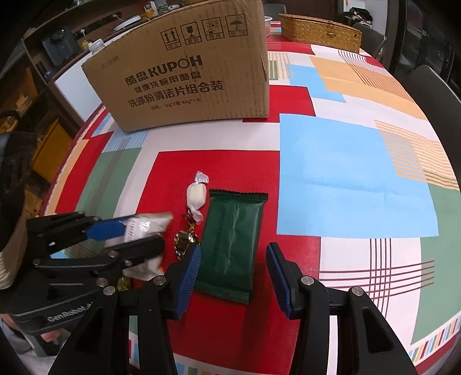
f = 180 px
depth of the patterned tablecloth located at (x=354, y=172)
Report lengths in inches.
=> Approximately 6.1 in.
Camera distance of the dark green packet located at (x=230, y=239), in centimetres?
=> Approximately 13.8 cm.
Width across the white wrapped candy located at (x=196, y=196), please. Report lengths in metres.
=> Approximately 0.019 m.
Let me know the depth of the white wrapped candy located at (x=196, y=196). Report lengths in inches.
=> Approximately 6.3 in.
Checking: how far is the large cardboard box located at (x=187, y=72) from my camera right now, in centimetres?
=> Approximately 14.7 cm.
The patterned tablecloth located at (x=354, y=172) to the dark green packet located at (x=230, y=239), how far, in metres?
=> Approximately 0.144 m.
